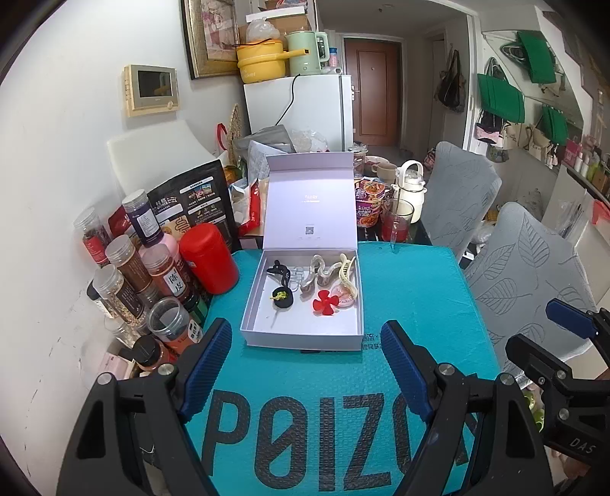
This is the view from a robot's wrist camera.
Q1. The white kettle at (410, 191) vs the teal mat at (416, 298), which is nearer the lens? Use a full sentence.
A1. The nearer to the camera, of the white kettle at (410, 191) and the teal mat at (416, 298), is the teal mat.

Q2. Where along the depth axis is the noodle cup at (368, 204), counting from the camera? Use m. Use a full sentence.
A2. The noodle cup at (368, 204) is at a depth of 0.622 m.

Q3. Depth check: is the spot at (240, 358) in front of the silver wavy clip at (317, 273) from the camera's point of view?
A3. yes

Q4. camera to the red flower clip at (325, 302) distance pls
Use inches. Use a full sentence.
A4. The distance between the lens and the red flower clip at (325, 302) is 18.3 in.

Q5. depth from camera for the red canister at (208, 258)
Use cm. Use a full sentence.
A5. The red canister at (208, 258) has a depth from the camera of 46.7 cm.

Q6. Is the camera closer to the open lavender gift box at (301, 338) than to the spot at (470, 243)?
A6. yes

